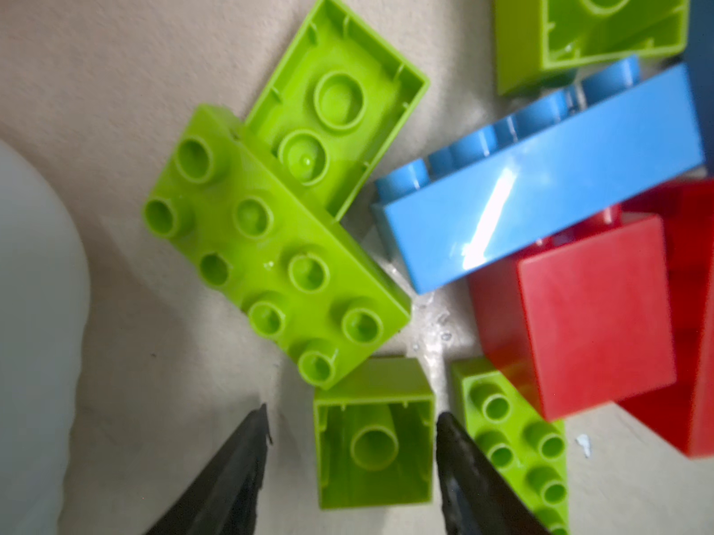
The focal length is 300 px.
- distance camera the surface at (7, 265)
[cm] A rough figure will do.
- 6 centimetres, roughly.
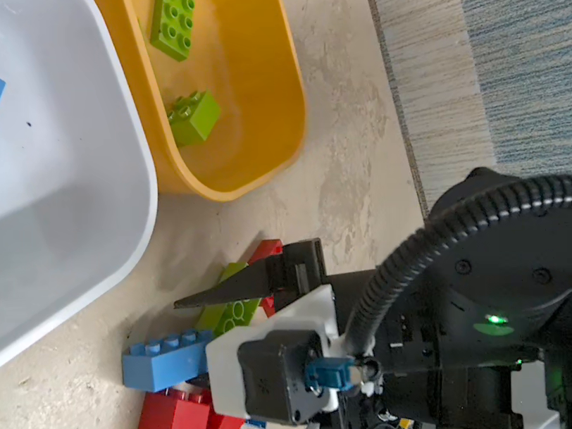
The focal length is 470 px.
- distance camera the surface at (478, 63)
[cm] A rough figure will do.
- 71 centimetres, roughly.
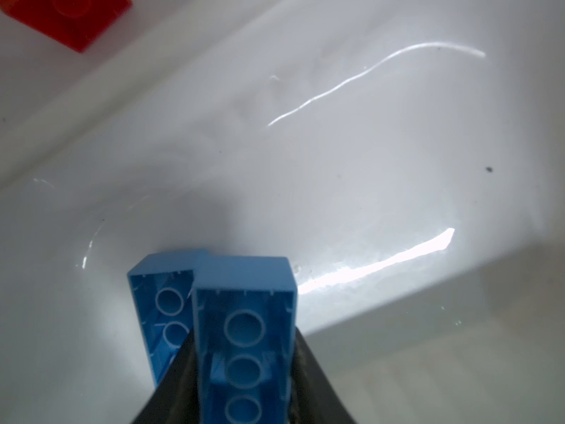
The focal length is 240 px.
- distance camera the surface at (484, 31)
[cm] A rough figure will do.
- 10 centimetres, roughly.
